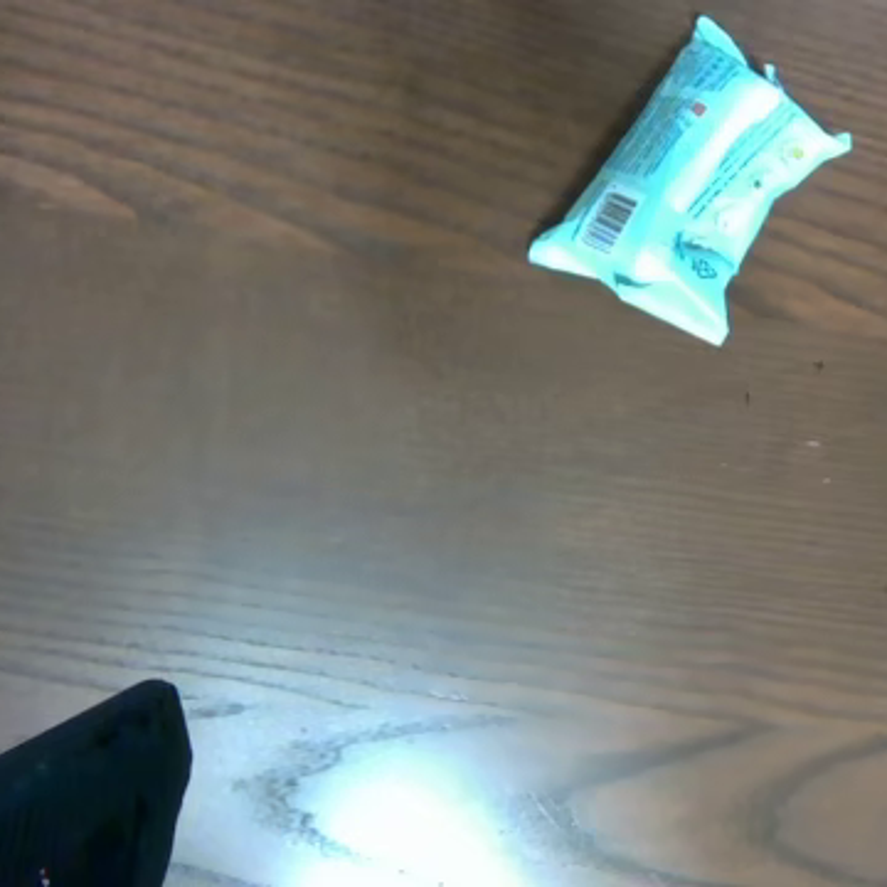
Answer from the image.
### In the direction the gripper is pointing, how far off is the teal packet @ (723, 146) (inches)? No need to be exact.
about 11 inches

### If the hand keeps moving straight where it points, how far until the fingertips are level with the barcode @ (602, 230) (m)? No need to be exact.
about 0.24 metres

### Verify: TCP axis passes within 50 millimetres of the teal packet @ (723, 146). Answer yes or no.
no

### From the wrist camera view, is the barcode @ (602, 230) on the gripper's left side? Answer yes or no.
no

